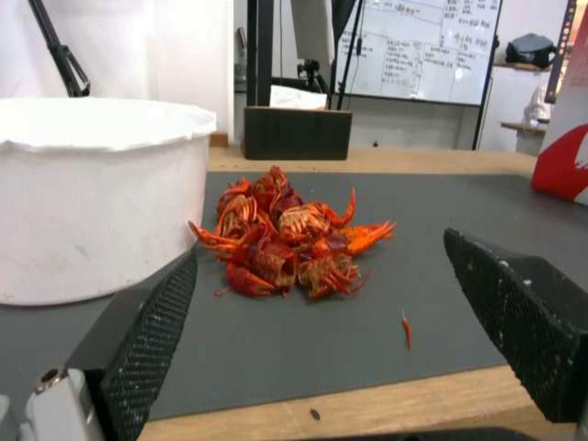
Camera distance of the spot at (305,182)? approx. 19.6 in
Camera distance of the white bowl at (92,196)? approx. 7.4 in
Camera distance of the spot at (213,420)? approx. 6.1 in
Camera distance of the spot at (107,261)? approx. 8.3 in
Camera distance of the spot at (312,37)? approx. 53.0 in
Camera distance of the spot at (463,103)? approx. 113.4 in
